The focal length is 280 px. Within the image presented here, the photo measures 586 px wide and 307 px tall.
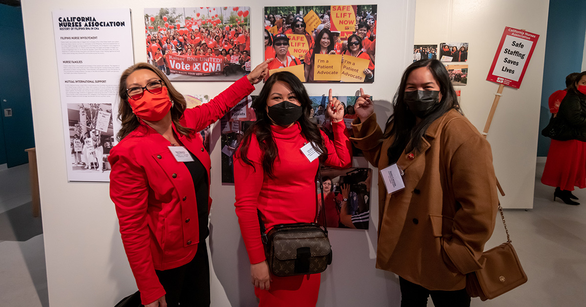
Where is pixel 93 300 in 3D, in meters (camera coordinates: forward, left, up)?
(2.28, 1.62, -1.20)

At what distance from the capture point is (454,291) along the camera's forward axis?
147cm

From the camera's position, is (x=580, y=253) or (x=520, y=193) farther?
(x=520, y=193)

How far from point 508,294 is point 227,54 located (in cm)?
329

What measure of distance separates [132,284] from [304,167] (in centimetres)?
176

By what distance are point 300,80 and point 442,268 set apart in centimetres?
134

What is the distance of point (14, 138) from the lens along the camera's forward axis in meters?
7.51

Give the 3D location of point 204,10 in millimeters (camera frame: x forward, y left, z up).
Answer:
(1921, 606, 976)

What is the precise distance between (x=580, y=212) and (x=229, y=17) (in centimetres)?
603

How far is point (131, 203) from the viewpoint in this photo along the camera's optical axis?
1.44 meters

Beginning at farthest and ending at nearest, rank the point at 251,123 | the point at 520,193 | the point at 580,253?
the point at 520,193, the point at 580,253, the point at 251,123

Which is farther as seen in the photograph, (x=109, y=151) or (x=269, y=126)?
(x=109, y=151)

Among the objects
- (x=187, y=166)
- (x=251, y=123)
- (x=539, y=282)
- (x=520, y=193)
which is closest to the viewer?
(x=187, y=166)

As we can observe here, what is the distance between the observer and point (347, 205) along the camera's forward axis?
202 cm

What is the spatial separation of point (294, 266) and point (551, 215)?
5028 mm

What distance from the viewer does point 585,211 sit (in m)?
4.56

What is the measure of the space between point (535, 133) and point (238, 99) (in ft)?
15.1

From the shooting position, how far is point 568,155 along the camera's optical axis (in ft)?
14.9

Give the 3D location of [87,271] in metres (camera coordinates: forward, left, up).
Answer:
(2.26, 1.65, -0.95)

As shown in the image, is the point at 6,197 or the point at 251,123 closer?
the point at 251,123

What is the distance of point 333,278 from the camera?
2.11 m

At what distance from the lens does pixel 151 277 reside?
1501 mm

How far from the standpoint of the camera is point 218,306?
2.21m
